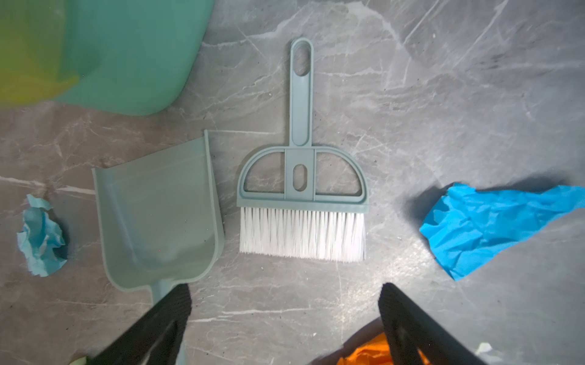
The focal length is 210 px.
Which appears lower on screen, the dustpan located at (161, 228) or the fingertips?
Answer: the fingertips
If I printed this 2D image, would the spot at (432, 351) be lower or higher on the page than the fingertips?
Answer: lower
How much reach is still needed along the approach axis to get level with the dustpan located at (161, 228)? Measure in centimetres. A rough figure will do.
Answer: 10
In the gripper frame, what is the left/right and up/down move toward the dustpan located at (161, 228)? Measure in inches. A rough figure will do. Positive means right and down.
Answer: -5, 2
